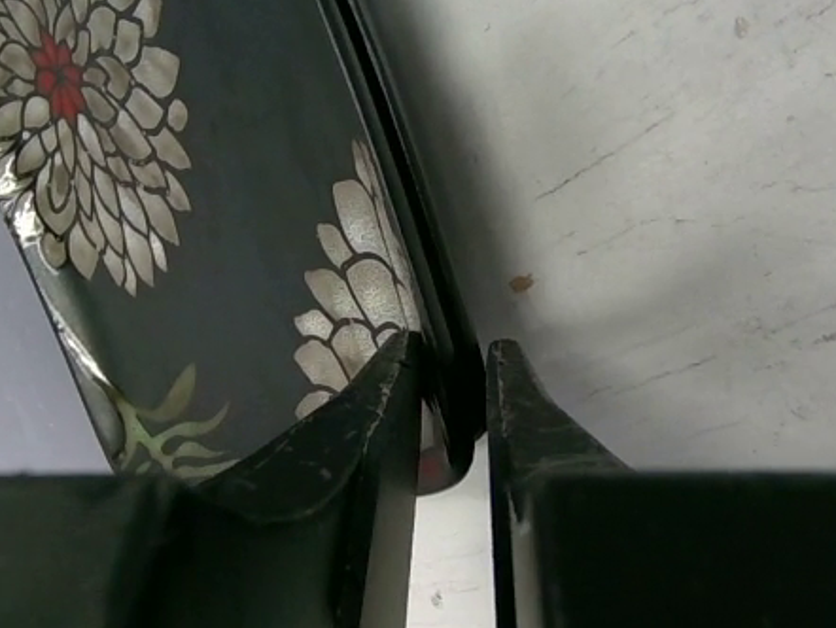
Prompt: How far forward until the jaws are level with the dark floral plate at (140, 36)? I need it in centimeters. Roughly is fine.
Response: 9

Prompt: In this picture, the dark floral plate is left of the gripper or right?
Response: left

